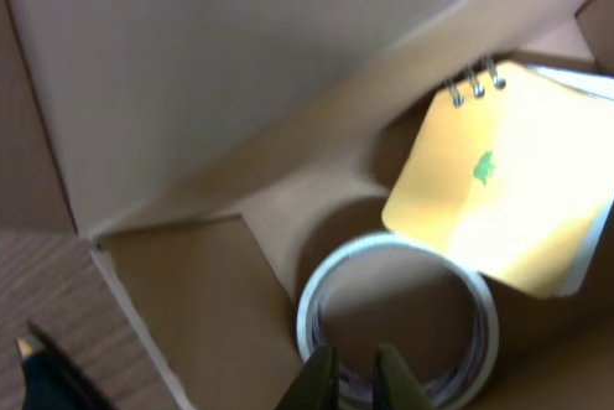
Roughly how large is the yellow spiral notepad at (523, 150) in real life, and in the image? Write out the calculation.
Physical size ≈ 7.6 cm
Endpoints: (471, 266), (554, 82)
Size in pixels = √((554 − 471)² + (266 − 82)²) = 202 px
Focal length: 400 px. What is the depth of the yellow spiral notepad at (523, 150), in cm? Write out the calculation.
Depth = focal length × physical size ÷ size in pixels = 400 × 7.6 ÷ 202 = 15.0 cm
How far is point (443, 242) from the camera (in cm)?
16.1
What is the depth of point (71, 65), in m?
0.118
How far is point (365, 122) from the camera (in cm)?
16.0
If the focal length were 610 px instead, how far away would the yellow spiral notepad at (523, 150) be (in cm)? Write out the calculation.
Depth = focal length × physical size ÷ size in pixels = 610 × 7.6 ÷ 202 = 23.0 cm
